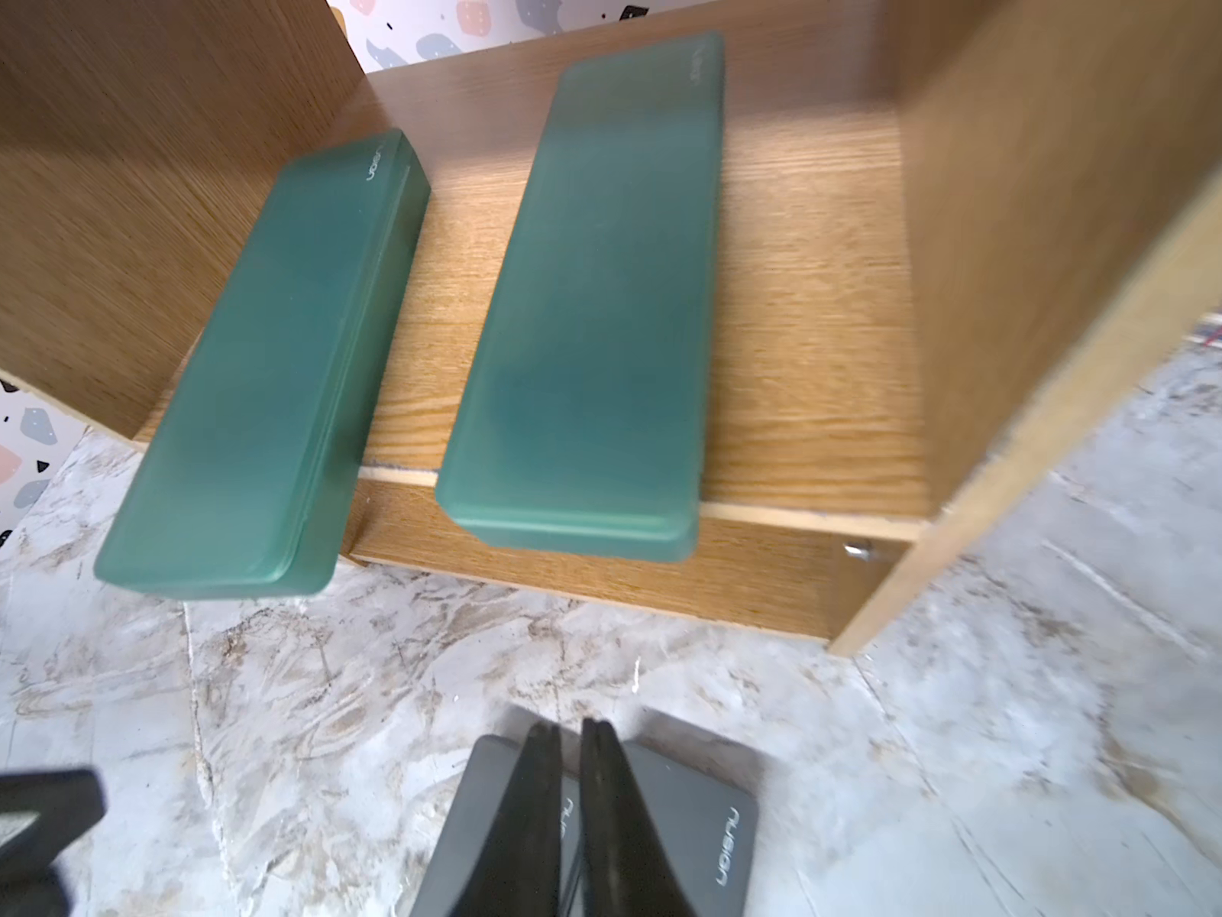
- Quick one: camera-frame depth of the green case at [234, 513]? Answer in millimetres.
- approx. 154 millimetres
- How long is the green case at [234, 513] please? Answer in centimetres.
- approx. 19.0 centimetres
